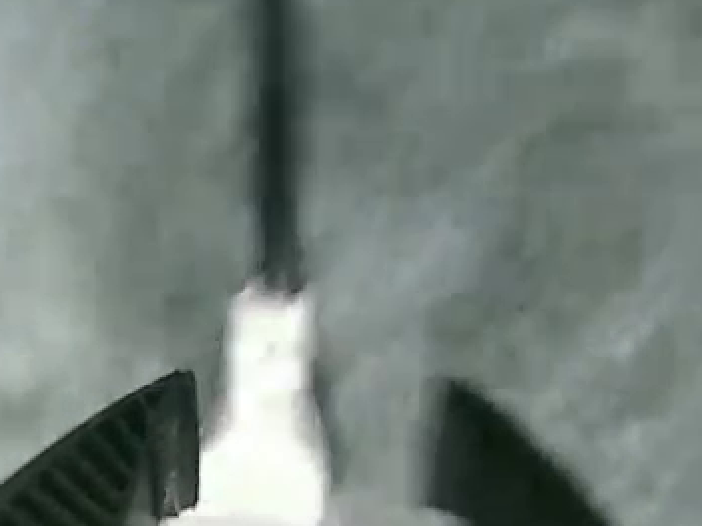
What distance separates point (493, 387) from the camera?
12.9 cm

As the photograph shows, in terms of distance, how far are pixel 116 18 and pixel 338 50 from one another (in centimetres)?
2.7

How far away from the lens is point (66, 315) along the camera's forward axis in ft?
0.400

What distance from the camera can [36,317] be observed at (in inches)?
4.80

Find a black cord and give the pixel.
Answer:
(276, 42)

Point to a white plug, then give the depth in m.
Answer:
(264, 449), 0.132 m

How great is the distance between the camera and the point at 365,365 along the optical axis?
0.127 meters

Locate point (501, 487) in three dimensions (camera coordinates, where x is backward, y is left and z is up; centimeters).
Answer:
(-10.6, -1.7, -2.6)

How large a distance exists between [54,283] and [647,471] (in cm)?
8.9

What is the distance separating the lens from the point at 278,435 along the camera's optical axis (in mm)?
131

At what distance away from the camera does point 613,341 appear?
126 millimetres

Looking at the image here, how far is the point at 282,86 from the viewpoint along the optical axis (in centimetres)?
11.0

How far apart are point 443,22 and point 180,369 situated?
0.193ft

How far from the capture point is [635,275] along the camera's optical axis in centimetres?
12.2

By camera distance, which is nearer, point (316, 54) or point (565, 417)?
point (316, 54)

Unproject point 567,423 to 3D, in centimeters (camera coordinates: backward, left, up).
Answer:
(-13.1, -3.1, -2.3)

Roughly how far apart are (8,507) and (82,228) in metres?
0.038

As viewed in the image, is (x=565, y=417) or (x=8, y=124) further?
(x=565, y=417)
